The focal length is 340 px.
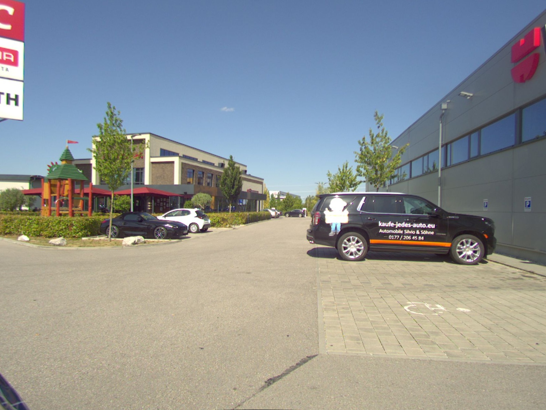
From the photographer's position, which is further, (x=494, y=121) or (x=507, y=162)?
(x=494, y=121)

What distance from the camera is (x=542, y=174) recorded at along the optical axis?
9549 mm

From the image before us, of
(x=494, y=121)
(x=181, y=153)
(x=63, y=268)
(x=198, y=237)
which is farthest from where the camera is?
(x=181, y=153)

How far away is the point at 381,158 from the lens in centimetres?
1402

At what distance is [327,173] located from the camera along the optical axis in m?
43.3

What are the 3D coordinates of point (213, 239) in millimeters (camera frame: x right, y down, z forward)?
(-2983, 1686, 16932)

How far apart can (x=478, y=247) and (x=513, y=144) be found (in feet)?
13.2

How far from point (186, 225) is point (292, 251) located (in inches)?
412

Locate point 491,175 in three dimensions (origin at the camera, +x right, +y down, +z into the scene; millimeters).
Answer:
(7645, -990, 12260)

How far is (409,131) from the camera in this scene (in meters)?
22.7

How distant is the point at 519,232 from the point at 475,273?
396 centimetres

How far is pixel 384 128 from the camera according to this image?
49.8ft

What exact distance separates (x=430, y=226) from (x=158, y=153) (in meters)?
34.3

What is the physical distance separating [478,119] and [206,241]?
12.3 meters

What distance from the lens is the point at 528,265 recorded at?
8.96 metres

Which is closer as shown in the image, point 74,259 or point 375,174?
point 74,259

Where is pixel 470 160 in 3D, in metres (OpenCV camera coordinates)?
(7.83, -1.74, 13.86)

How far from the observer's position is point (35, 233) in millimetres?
16425

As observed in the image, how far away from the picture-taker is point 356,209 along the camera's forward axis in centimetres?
980

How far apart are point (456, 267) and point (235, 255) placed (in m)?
6.12

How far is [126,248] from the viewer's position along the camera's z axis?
41.6ft

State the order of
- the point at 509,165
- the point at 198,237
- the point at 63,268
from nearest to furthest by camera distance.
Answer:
the point at 63,268 → the point at 509,165 → the point at 198,237

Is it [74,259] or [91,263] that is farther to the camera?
[74,259]
